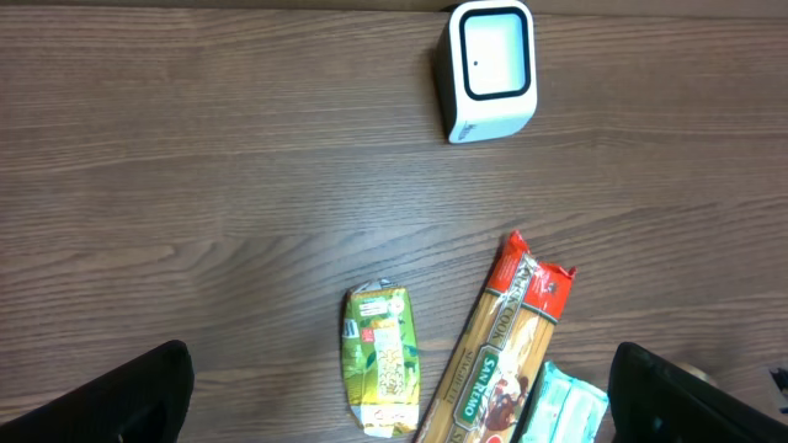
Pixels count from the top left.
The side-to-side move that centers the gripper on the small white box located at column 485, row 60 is 8.8 cm to the right.
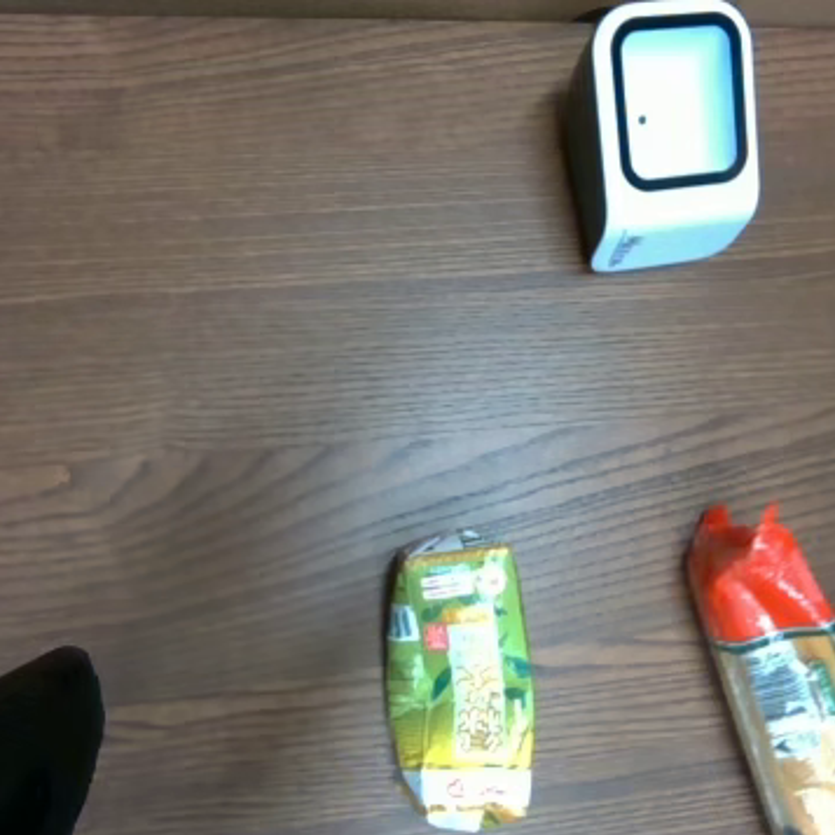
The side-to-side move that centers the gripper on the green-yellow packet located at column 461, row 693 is 1.3 cm to the left.
